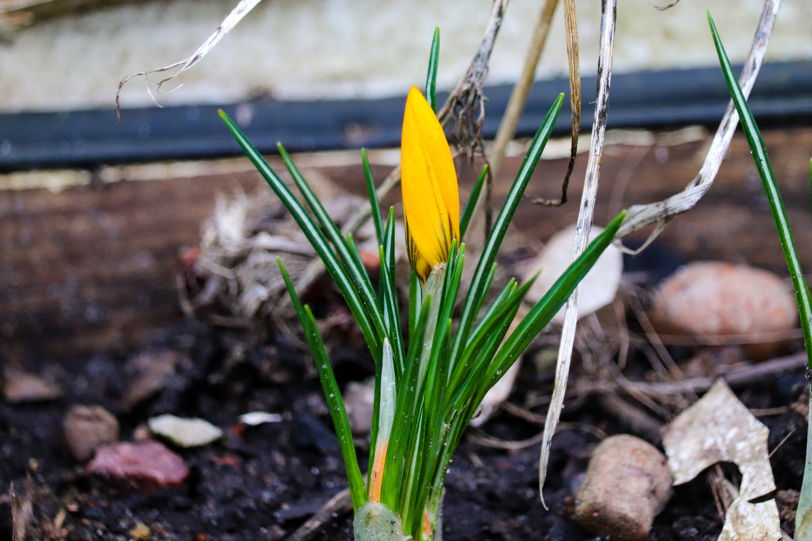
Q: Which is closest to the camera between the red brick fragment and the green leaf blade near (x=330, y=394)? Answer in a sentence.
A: Out of the red brick fragment and the green leaf blade near (x=330, y=394), closest to the camera is the green leaf blade.
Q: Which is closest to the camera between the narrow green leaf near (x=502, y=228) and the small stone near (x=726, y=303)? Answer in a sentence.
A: Out of the narrow green leaf near (x=502, y=228) and the small stone near (x=726, y=303), closest to the camera is the narrow green leaf.
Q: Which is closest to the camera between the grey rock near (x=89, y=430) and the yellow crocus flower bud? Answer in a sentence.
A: Out of the grey rock near (x=89, y=430) and the yellow crocus flower bud, closest to the camera is the yellow crocus flower bud.
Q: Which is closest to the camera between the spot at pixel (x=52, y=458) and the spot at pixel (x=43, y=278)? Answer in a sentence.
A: Out of the spot at pixel (x=52, y=458) and the spot at pixel (x=43, y=278), closest to the camera is the spot at pixel (x=52, y=458).
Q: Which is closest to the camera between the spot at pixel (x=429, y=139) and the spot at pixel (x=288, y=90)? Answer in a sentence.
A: Out of the spot at pixel (x=429, y=139) and the spot at pixel (x=288, y=90), closest to the camera is the spot at pixel (x=429, y=139).
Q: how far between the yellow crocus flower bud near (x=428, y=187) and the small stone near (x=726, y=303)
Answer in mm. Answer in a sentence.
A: The distance of the yellow crocus flower bud near (x=428, y=187) from the small stone near (x=726, y=303) is about 133 millimeters.
